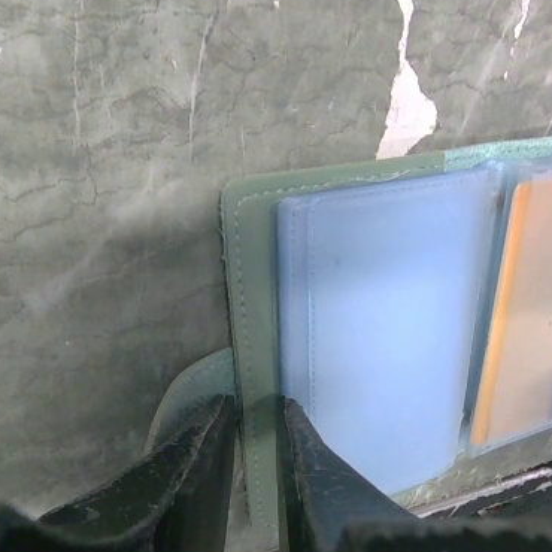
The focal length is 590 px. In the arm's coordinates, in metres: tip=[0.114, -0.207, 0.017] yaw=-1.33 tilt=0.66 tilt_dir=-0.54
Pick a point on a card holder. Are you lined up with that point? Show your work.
Card holder: at (379, 261)
Where the gripper would land if lowered vertically: (268, 399)
Offset right in the image ~ 0.027 m
Offset up in the image ~ 0.036 m
Image right, in the arm's axes = (cos(yaw), sin(yaw)) = (cos(-1.33), sin(-1.33)) = (0.238, -0.971)
Image up, in the arm's axes = (-sin(yaw), cos(yaw)) = (0.971, 0.238)
Move = offset right * image right + offset up * image up = 0.027 * (0.238, -0.971) + 0.036 * (0.971, 0.238) = (0.041, -0.018) m
Target = tip + move = (0.114, -0.207) + (0.041, -0.018) = (0.155, -0.225) m
Distance to move = sqrt(0.041**2 + (-0.018)**2) = 0.045 m
Lined up (within 0.02 m)? 0.045 >= 0.02, so no
